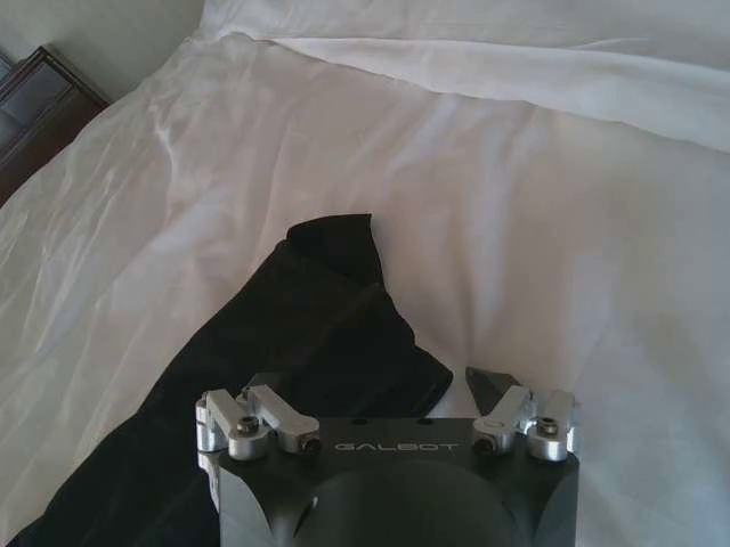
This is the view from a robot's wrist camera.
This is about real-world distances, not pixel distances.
distance from the point at (508, 174) to the point at (543, 293) is roughly 3.3 inches
In this image, the depth of the point at (375, 116) is roughly 14.4 inches.
Measured from the camera, the point at (614, 58) is 8.2 inches away.
The photo places the point at (146, 243) at a depth of 20.5 inches.
Of the point at (398, 120) and the point at (508, 174), the shallower in depth is the point at (508, 174).
The distance from the camera to the point at (708, 122) is 7.2 inches.
